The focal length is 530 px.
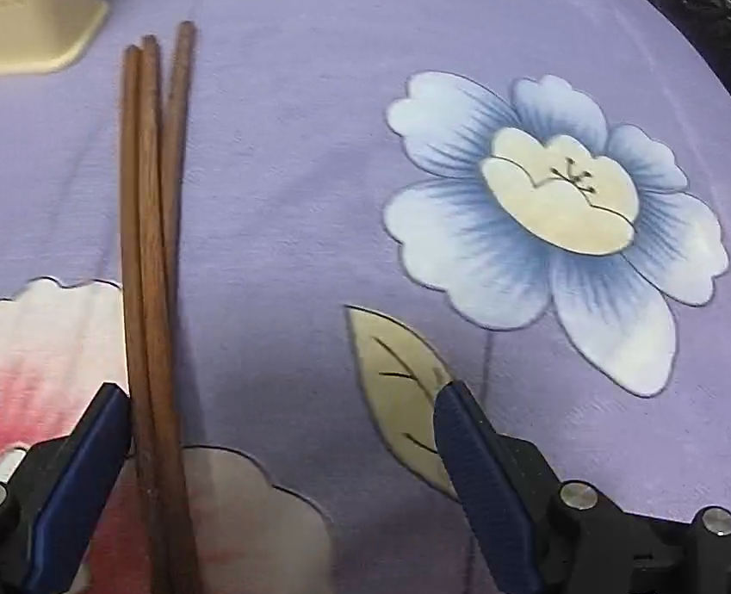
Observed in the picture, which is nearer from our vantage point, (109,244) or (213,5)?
(109,244)

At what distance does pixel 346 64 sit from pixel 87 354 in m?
0.151

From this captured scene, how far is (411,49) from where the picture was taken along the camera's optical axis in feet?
0.699

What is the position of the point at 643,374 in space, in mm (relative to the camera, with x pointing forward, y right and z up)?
(146, 86, -25)

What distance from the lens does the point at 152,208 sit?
0.151 metres

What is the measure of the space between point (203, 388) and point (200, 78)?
128mm

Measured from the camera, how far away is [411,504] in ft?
0.395

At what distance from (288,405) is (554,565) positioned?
0.078m

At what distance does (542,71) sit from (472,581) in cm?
20.6

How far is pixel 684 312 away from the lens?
0.159 m

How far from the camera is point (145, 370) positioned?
12.6 centimetres

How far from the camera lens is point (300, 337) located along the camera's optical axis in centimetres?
13.9

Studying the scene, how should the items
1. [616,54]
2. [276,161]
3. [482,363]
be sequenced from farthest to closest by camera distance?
[616,54]
[276,161]
[482,363]

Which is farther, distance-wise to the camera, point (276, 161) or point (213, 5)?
point (213, 5)

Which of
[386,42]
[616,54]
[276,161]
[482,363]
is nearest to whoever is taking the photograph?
[482,363]

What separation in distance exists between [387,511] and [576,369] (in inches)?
2.65

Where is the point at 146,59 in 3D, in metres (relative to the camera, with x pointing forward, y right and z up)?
(0.186, -0.087, 0.097)

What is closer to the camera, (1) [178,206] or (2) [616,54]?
(1) [178,206]

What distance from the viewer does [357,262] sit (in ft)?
0.505

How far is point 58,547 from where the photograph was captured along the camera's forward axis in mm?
66

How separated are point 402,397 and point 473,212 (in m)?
0.068

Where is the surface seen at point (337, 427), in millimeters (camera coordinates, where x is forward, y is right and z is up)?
(128, -6, -32)

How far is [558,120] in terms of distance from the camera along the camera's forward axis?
20.0 cm
